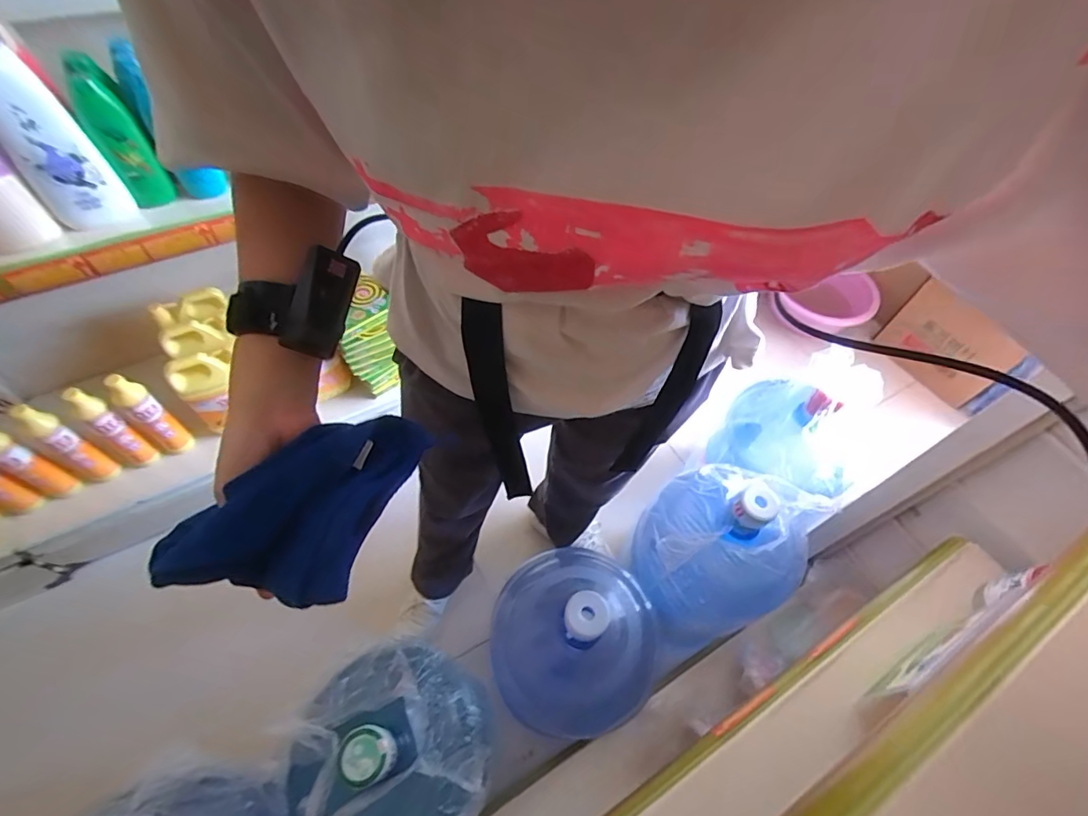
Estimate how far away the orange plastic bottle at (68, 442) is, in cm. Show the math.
Edge pixels: (7, 407), (110, 479)
Real span: about 23.8 cm
Span in pixels = sqrt((110 - 7)^2 + (479 - 407)^2) = 126 px
Focal length: about 490 px
Depth = focal length * real span / span in pixels = 490 * 23.8 / 126 = 92.6 cm
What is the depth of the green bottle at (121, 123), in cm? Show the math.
Edge pixels: (65, 51), (160, 206)
Real span: about 24.9 cm
Span in pixels = sqrt((160 - 65)^2 + (206 - 51)^2) = 182 px
Depth = focal length * real span / span in pixels = 490 * 24.9 / 182 = 67.0 cm
